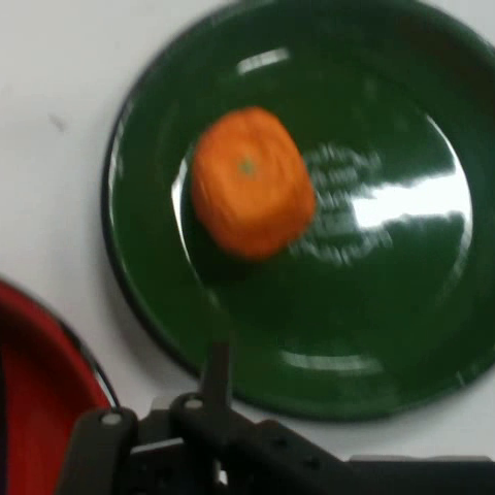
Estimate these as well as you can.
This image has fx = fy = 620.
1. To slide the dark green plate at pixel 427,310 away from the centre of the photo, which side of it should I push, left or right?
left
2. If this photo were printed on thin paper, held up to a light and viewed from the back, on which side would the red plate at pixel 25,350 be: left or right?
right
